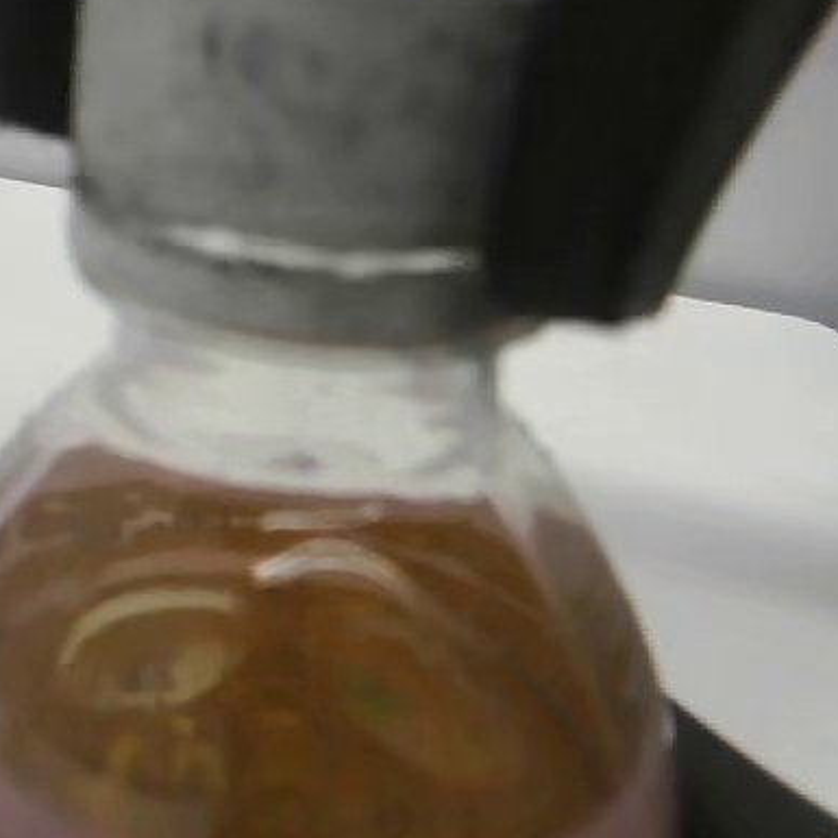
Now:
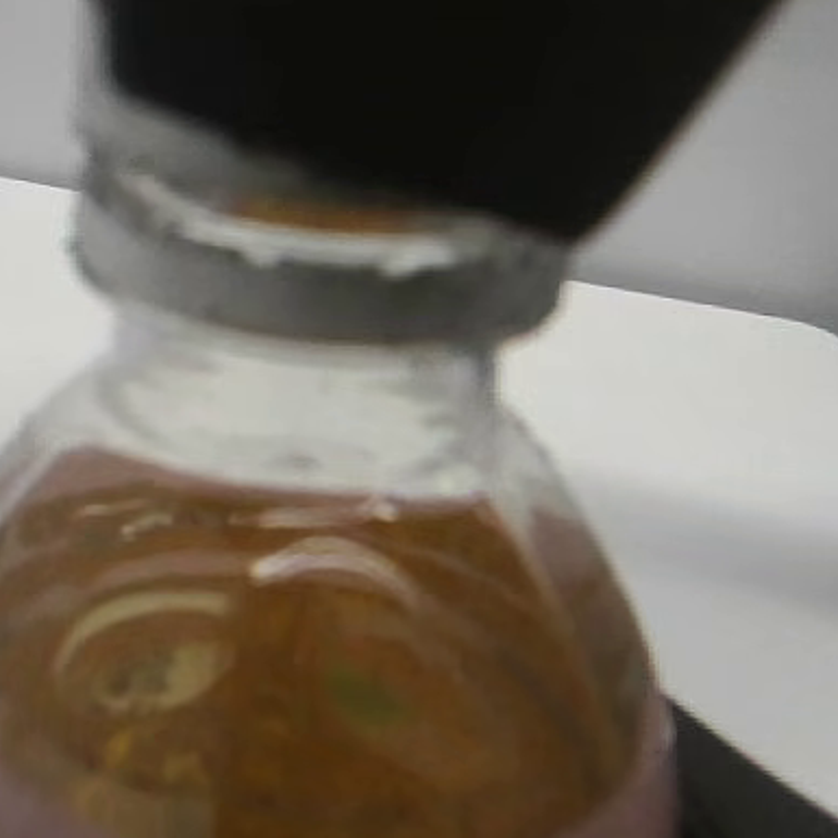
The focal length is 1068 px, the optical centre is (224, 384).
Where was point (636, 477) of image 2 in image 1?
[638, 477]
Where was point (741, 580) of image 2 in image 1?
[743, 579]
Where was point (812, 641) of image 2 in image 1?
[816, 640]
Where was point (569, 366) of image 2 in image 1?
[569, 366]
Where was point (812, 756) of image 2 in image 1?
[817, 755]
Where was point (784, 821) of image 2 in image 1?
on the gripper
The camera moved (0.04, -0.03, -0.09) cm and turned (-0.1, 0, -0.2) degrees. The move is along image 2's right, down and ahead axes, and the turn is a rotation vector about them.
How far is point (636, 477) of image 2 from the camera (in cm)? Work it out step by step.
Same point in image 1: (638, 477)
Lens distortion: small
Corrected for the turn = (638, 477) rotated by (0.1, 0, 0.2) degrees = (638, 477)
Shift in x = 638 - 636 = 2 px, too small to triangulate
Depth: about 39.0 cm
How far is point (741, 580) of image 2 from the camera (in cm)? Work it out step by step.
Same point in image 1: (743, 579)
Lens distortion: small
Corrected for the turn = (743, 579) rotated by (0.1, 0, 0.2) degrees = (742, 579)
Shift in x = 742 - 741 = 1 px, too small to triangulate
Depth: about 34.0 cm
